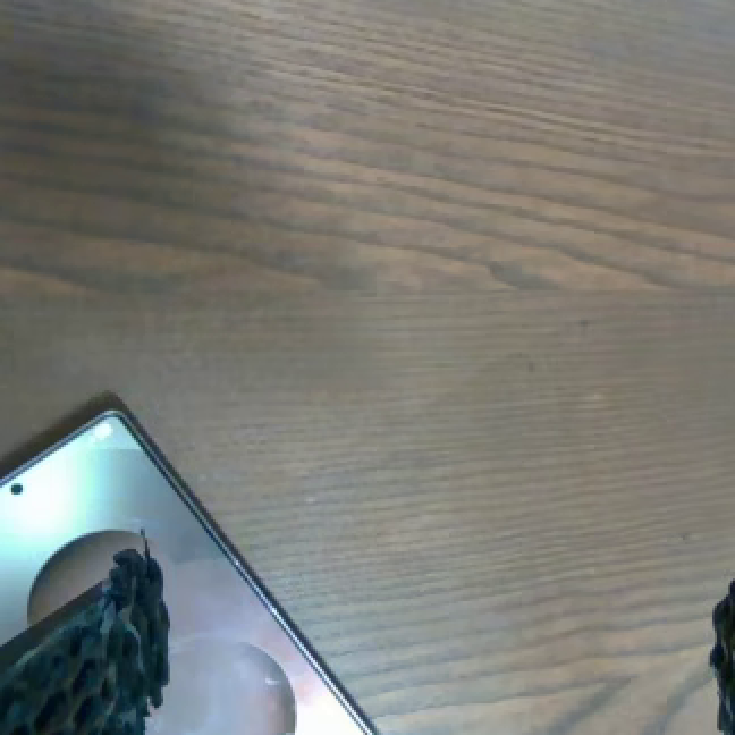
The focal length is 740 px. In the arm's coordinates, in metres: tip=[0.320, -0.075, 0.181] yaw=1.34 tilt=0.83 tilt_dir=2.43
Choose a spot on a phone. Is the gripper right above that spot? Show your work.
Phone: pixel (7, 556)
Going straight down, the gripper lands at: (210, 576)
Offset right in the image ≈ -0.061 m
Offset up in the image ≈ 0.005 m
Image right, in the arm's axes = (cos(yaw), sin(yaw)) = (cos(1.34), sin(1.34)) = (0.229, 0.973)
Image up, in the arm's axes = (-sin(yaw), cos(yaw)) = (-0.973, 0.229)
Move = offset right × image right + offset up × image up = -0.061 × (0.229, 0.973) + 0.005 × (-0.973, 0.229) = (-0.019, -0.058) m
Target = tip + move = (0.320, -0.075) + (-0.019, -0.058) = (0.301, -0.133) m
Length of the move = √((-0.019)² + (-0.058)²) = 0.061 m
Lined up (within 0.02 m)? 0.061 ≥ 0.02, so no
